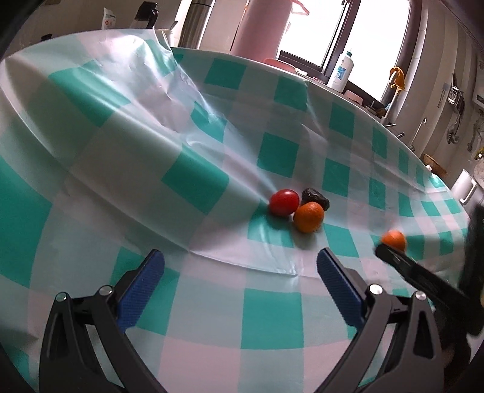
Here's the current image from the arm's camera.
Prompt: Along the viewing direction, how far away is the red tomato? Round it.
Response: 9 inches.

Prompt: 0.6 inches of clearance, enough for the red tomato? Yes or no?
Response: No.

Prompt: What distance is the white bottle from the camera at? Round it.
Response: 27 inches.

